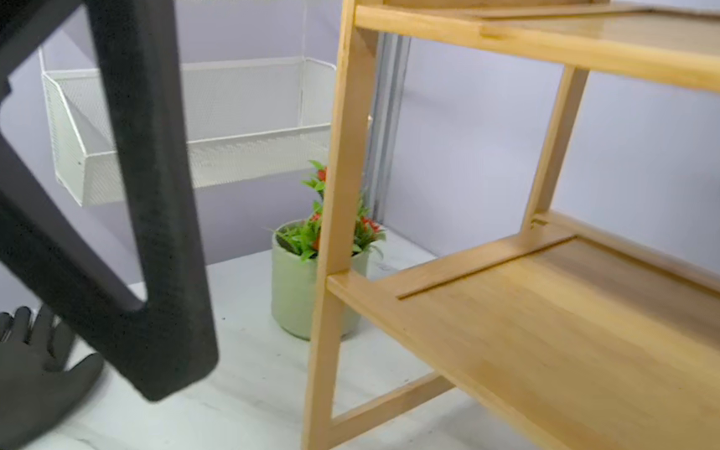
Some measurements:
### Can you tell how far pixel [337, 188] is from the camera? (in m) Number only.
0.328

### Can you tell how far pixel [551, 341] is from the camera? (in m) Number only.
0.326

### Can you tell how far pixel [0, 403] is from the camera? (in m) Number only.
0.424

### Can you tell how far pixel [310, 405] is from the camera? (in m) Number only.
0.385

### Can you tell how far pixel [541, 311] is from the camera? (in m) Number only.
0.353

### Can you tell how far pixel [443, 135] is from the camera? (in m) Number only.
0.831

